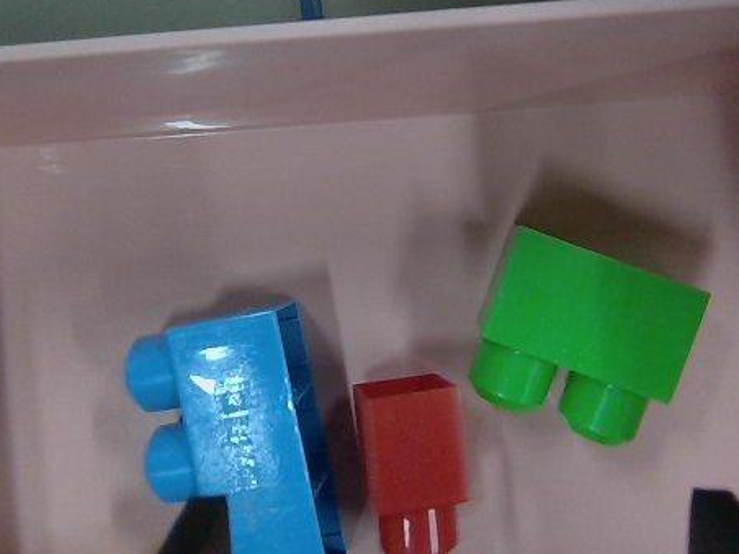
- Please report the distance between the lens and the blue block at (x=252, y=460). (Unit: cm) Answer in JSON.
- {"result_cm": 24.5}
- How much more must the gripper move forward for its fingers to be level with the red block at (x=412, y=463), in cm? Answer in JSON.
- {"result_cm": 8.1}
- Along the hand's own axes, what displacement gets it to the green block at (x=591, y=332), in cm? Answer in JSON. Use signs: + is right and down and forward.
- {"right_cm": 4.8, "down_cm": -1.9, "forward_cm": 8.1}
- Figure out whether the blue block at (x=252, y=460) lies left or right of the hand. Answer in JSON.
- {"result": "left"}
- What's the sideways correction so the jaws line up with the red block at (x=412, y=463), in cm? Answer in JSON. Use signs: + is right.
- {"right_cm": -0.8}
